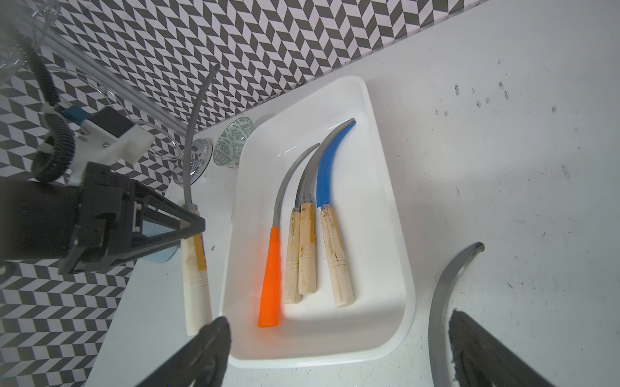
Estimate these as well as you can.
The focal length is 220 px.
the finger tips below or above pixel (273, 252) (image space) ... below
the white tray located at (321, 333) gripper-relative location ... 0.4 centimeters to the left; 16.5 centimeters down; 10.5 centimeters forward
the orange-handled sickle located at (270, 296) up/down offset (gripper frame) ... 16.8 centimeters down
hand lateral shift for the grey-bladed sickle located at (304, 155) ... 3.9 centimeters to the left
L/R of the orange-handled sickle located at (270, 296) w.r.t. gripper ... left
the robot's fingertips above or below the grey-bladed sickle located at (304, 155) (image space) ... below
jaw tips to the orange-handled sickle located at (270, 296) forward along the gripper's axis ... 16.0 centimeters
